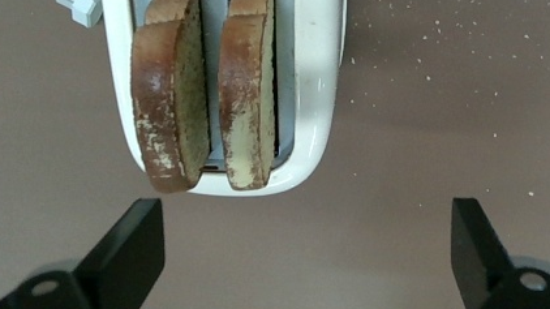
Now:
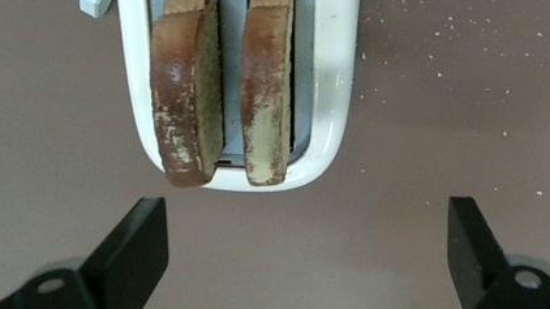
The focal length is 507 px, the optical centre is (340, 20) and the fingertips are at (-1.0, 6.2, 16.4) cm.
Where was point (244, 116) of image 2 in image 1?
[223, 123]
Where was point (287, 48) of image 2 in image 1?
[265, 55]
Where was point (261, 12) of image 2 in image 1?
[238, 21]
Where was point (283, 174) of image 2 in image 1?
[265, 178]
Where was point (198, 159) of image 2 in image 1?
[181, 165]
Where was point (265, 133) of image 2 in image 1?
[243, 139]
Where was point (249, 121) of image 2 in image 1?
[228, 128]
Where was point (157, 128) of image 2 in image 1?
[138, 135]
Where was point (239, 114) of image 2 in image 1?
[218, 120]
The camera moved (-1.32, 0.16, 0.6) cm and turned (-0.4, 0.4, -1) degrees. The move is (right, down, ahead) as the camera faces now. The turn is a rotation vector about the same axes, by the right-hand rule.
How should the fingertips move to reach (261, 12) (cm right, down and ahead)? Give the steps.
Match in image 1: (238, 21)
Lens distortion: small
With the camera's turn undone = (238, 21) rotated by (0.4, -0.4, 1) degrees = (234, 16)
Disparity in x = 234 - 261 = -27 px
Pixels from centre = 234 - 340 = -106 px
Depth = (focal length * move right - pixels from centre * move ahead) / disparity = (507 * (-1.32) - (-106) * 0.6) / (-27) = (-669.24 - (-63.6)) / (-27) = -605.64 / (-27) = 22.4 cm
Right of the camera = (x - centre x) * depth / focal length = (261 - 340) * 22.4 / 507 = -3.5 cm
Down from the camera = (y - centre y) * depth / focal length = (12 - 20) * 22.4 / 507 = -0.4 cm
Offset = (right, down, depth) - fingertips = (-3.5, -0.4, 22.4) - (-1.0, 6.2, 16.4) = (-2.5, -6.6, 6.0) cm
Between the fingers? no
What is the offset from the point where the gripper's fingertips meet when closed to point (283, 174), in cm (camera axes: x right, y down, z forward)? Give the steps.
Match in image 1: (265, 178)
Lens distortion: small
With the camera's turn undone = (265, 178) rotated by (0.4, -0.4, 1) degrees = (259, 173)
Disparity in x = 259 - 283 = -24 px
Pixels from centre = 259 - 340 = -81 px
Depth = (focal length * move right - pixels from centre * move ahead) / disparity = (507 * (-1.32) - (-81) * 0.6) / (-24) = (-669.24 - (-48.6)) / (-24) = -620.64 / (-24) = 25.9 cm
Right of the camera = (x - centre x) * depth / focal length = (283 - 340) * 25.9 / 507 = -2.9 cm
Down from the camera = (y - centre y) * depth / focal length = (174 - 20) * 25.9 / 507 = 7.9 cm
Offset = (right, down, depth) - fingertips = (-2.9, 7.9, 25.9) - (-1.0, 6.2, 16.4) = (-1.9, 1.7, 9.5) cm
Between the fingers? no
